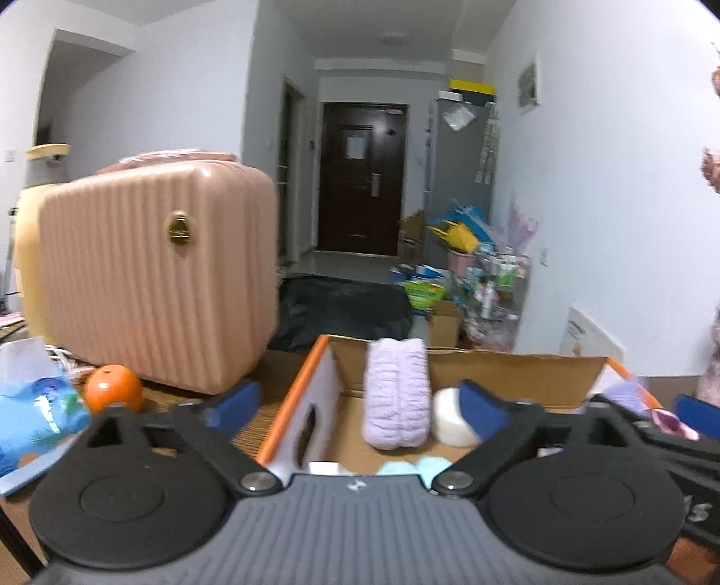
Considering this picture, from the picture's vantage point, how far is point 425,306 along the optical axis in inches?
91.98

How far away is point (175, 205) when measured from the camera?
0.245 m

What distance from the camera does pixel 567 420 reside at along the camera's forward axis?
8.2 cm

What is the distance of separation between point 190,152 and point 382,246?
172.60 inches

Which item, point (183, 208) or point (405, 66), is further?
point (405, 66)

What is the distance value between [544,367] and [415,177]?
14.187 feet

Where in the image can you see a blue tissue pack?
[36, 414]

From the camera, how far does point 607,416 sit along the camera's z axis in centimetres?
7.7

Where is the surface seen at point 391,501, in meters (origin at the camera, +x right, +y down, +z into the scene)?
(0.006, 0.037, 0.054)

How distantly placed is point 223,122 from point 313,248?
2706 millimetres

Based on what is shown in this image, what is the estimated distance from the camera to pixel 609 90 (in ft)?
2.608

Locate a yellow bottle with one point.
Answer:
[25, 225]

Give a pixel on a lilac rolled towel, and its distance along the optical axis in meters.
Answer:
(396,396), 0.267 meters

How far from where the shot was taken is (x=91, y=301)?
0.286 meters

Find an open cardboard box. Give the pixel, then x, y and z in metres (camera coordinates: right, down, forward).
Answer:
[518, 362], at (0.165, 0.064, 0.316)

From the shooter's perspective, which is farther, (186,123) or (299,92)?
(299,92)

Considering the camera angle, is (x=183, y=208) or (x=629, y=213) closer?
(x=183, y=208)

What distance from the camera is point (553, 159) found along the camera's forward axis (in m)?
1.382

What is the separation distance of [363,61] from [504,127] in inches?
96.12

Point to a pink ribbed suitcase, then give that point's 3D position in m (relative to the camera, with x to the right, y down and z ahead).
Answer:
(158,279), at (-0.182, -0.019, 0.268)

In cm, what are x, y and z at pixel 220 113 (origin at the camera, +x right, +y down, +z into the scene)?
(-106.8, -144.5, 215.8)

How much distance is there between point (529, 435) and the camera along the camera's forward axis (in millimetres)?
75
